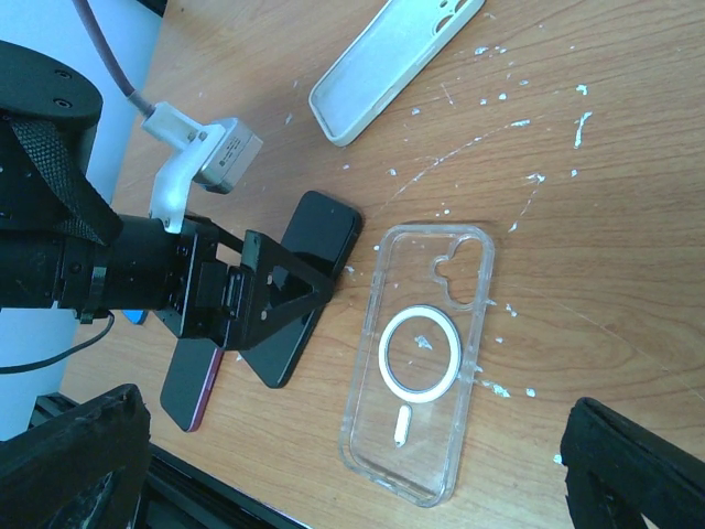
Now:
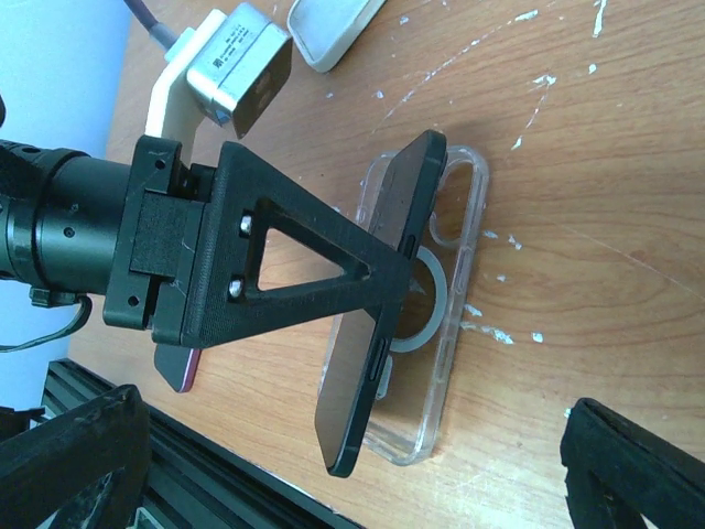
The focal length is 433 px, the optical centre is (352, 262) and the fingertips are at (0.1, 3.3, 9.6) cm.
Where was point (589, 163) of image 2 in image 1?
[572, 250]
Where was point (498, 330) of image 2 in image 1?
[497, 385]
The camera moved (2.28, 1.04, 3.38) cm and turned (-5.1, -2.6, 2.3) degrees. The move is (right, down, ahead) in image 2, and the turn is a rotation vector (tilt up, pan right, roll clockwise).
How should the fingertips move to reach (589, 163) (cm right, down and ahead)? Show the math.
Match in image 1: (572, 250)
Lens distortion: small
Without the rotation = (572, 250) rotated by (5.1, 2.6, -2.3) degrees = (598, 201)
Disparity in y = 201 − 163 = 38 px
Pixels from centre = 201 − 262 = -61 px
Depth = (focal length × move down − pixels from centre × move ahead) ÷ disparity = (433 × 1.04 − (-61) × 3.38) ÷ 38 = (450.32 − (-206.18)) ÷ 38 = 656.5 ÷ 38 = 17.3 cm
Right of the camera = (x − centre x) × depth ÷ focal length = (589 − 352) × 17.3 ÷ 433 = 9.5 cm
Down from the camera = (y − centre y) × depth ÷ focal length = (163 − 262) × 17.3 ÷ 433 = -4.0 cm
Offset = (right, down, depth) − fingertips = (9.5, -4.0, 17.3) − (0.1, 3.3, 9.6) = (9.4, -7.3, 7.7) cm
Would closing now pinch that exact spot? no
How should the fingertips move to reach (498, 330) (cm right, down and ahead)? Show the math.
Match in image 1: (497, 385)
Lens distortion: small
Without the rotation = (497, 385) rotated by (5.1, 2.6, -2.3) degrees = (520, 340)
Disparity in x = 520 − 498 = 22 px
Pixels from centre = 520 − 352 = 168 px
Depth = (focal length × move right − pixels from centre × move ahead) ÷ disparity = (433 × 2.28 − 168 × 3.38) ÷ 22 = (987.24 − 567.84) ÷ 22 = 419.4 ÷ 22 = 19.1 cm
Right of the camera = (x − centre x) × depth ÷ focal length = (498 − 352) × 19.1 ÷ 433 = 6.4 cm
Down from the camera = (y − centre y) × depth ÷ focal length = (330 − 262) × 19.1 ÷ 433 = 3.0 cm
Offset = (right, down, depth) − fingertips = (6.4, 3.0, 19.1) − (0.1, 3.3, 9.6) = (6.3, -0.3, 9.5) cm
Would closing now pinch that exact spot? no
